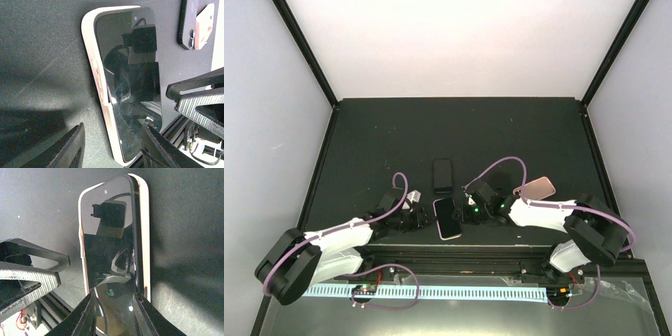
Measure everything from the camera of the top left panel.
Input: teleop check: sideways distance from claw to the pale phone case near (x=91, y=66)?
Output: 16 mm left
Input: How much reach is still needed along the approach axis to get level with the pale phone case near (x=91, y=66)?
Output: around 24 mm
